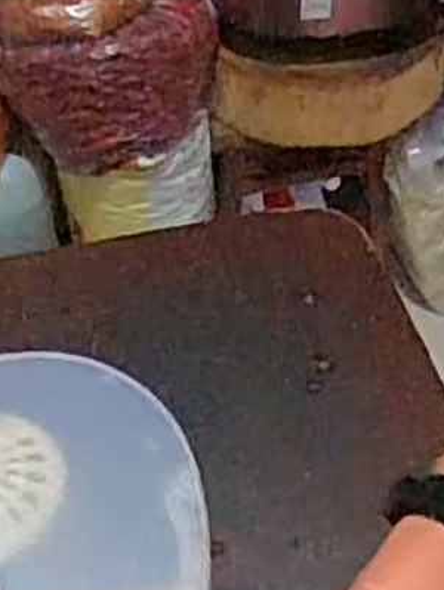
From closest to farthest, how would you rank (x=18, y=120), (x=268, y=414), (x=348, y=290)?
1. (x=268, y=414)
2. (x=348, y=290)
3. (x=18, y=120)

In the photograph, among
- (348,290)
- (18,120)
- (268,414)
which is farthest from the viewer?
(18,120)

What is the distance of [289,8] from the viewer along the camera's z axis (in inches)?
53.27

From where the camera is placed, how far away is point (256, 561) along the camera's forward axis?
735 mm

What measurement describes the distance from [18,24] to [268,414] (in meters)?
0.779

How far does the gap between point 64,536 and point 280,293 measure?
322 mm

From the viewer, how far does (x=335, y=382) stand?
2.718 ft

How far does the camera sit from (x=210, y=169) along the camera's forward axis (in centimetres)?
147.9

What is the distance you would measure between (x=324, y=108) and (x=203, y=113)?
17.1cm

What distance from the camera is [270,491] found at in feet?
2.501

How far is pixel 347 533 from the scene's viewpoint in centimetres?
75.4

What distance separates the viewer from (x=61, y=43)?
129.4 centimetres

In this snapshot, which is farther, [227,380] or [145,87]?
[145,87]

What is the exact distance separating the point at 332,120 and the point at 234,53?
169 millimetres

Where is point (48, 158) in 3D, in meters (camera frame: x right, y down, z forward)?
(-0.225, -0.177, 1.369)

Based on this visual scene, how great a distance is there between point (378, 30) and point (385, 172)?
212mm

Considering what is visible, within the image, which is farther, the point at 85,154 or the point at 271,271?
the point at 85,154

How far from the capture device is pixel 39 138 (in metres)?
1.349

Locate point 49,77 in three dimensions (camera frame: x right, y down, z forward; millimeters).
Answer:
(-215, -271, 1304)

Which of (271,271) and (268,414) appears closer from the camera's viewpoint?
(268,414)

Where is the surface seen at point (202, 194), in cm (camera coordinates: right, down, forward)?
(-2.8, -14.3, 148.7)

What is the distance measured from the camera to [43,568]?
0.608 m

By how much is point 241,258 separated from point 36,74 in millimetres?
541
